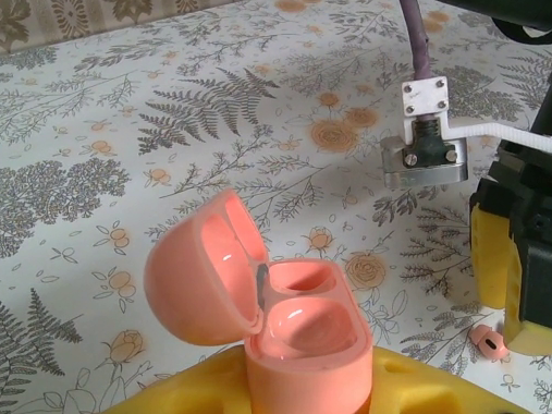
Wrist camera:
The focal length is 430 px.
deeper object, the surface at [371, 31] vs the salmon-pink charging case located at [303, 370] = The surface at [371, 31]
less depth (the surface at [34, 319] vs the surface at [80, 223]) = The surface at [34, 319]
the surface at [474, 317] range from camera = 10 inches
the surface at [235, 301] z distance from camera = 3 inches
